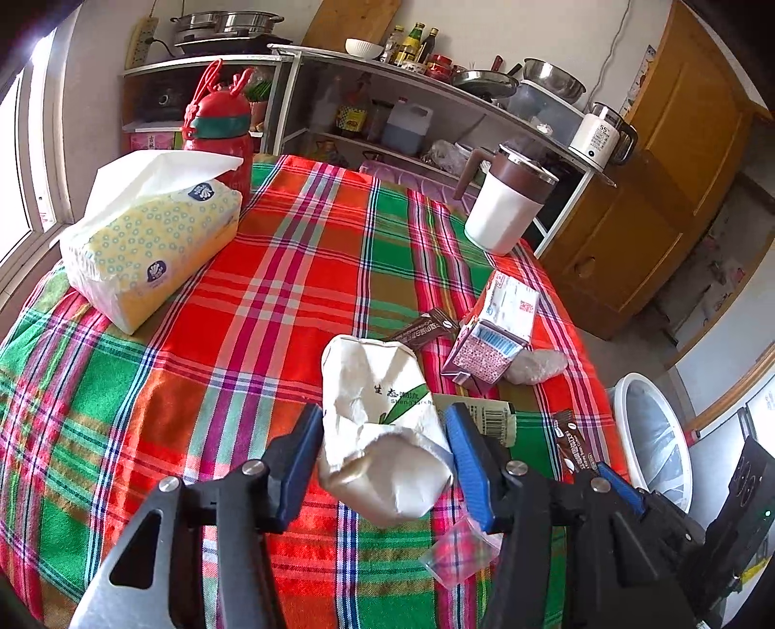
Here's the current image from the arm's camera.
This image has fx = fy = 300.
Suppose the robot wants the tissue pack to leave its view as fast as possible. Should it rotate the camera left or right?
Answer:
right
Which way would a fan aimed from the brown lid at the red bottle near (221, 126) push the air, left or right as seen by the camera?
Answer:
left
If someone behind the camera can't find the tissue pack, should I say check to the right or left of the brown lid?
Answer:
left
To keep the crumpled white paper cup from colliding with the red bottle near (221, 126), which sideways direction in the image should it not be moved, right or left?
Answer:
left
If the camera fired its flash, would the brown lid catch less of that light than the crumpled white paper cup?
Answer:
yes
